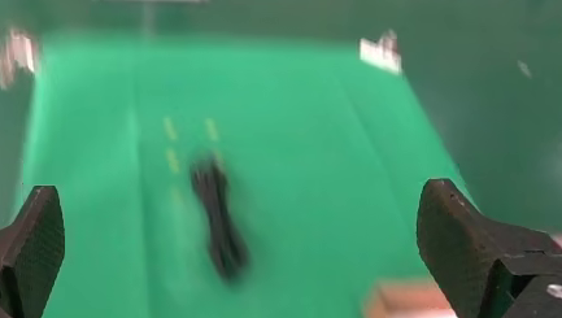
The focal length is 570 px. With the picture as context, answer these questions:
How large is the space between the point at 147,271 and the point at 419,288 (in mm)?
305

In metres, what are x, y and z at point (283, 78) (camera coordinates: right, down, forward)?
(0.001, -0.123, 0.876)

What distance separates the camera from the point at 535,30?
1154mm

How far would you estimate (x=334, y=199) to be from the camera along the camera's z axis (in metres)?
0.72

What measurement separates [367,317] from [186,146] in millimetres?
306

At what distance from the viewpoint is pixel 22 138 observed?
677 millimetres

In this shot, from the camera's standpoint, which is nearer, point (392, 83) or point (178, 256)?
point (178, 256)

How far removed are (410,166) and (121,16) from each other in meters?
0.51

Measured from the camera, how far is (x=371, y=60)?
3.161 ft

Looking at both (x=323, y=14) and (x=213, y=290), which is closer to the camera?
(x=213, y=290)

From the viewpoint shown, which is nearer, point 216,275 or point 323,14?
point 216,275

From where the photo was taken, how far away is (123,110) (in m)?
0.75

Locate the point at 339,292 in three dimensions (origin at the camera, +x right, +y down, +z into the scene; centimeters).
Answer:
(6.2, 14.6, 63.0)

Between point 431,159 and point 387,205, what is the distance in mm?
123

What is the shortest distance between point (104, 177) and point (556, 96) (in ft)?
2.49

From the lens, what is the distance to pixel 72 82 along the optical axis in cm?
76.6

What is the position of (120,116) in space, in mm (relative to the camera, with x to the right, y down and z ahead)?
(-217, -58, 742)

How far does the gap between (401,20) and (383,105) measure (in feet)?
0.88

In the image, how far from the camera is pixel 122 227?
62.3 centimetres

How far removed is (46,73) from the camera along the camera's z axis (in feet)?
2.52

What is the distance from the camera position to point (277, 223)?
674 mm
